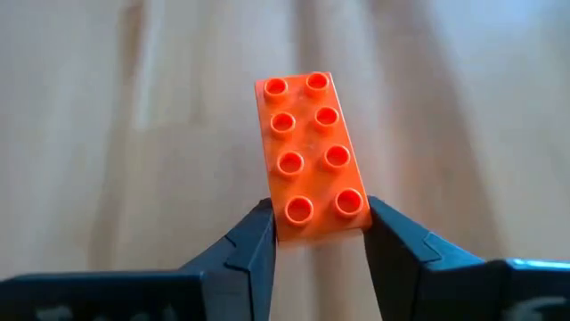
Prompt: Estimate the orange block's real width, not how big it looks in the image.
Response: 3.1 cm

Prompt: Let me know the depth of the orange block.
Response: 10.3 cm

